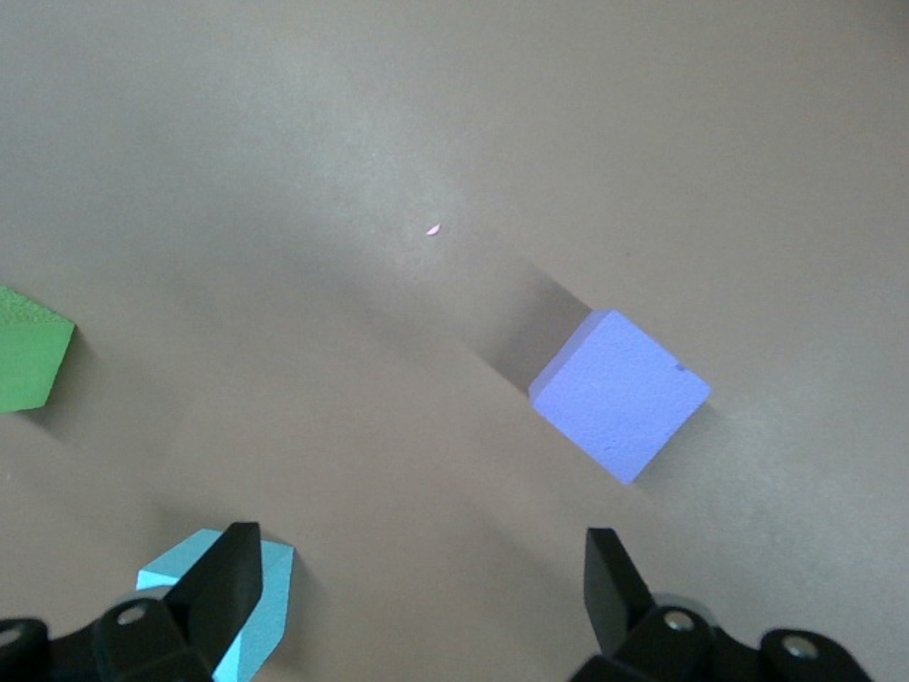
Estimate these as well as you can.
Question: Which way, and how far, should the hand shift sideways to be centered on the light blue block at (614, 390)?
A: left by 8.2 cm
B: right by 8.2 cm
Answer: B

Question: With 13 cm more along my pointing direction, would I still be short of the green cube?
A: No
B: Yes
Answer: B

Question: In the image from the wrist camera, what shift lines the gripper up on the green cube?
A: right by 24.5 cm, up by 5.5 cm
B: right by 24.5 cm, down by 5.5 cm
C: left by 24.5 cm, up by 5.5 cm
D: left by 24.5 cm, down by 5.5 cm
Answer: C

